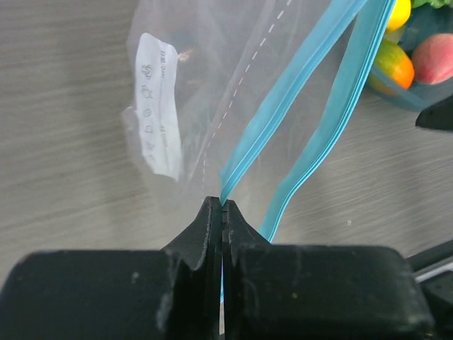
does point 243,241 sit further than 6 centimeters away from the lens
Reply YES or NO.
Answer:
YES
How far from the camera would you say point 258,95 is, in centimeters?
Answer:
41.4 centimeters
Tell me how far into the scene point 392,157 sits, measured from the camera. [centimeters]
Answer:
47.7 centimeters
